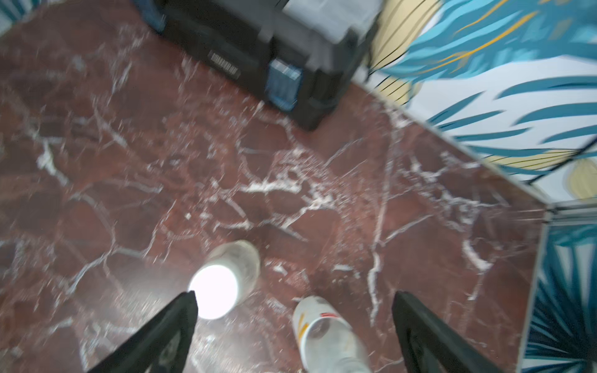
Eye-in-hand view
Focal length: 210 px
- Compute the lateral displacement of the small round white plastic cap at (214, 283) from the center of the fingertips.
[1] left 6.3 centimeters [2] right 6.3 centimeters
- 1
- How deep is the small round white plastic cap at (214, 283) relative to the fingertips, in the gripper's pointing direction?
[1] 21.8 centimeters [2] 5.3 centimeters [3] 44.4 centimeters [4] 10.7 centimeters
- 2
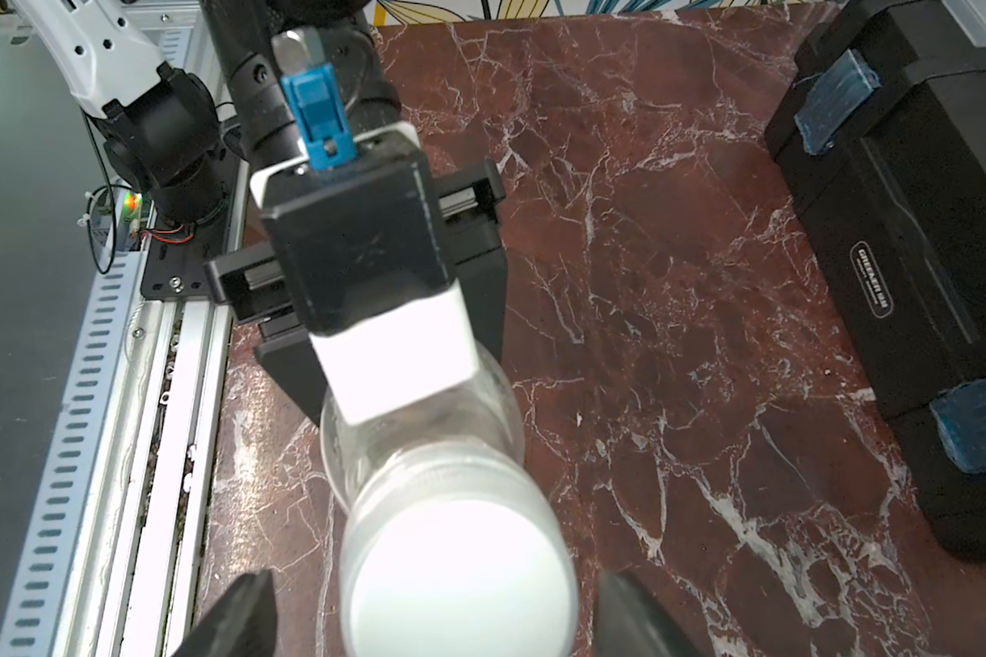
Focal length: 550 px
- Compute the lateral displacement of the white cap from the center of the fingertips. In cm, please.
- Right 0.4 centimeters
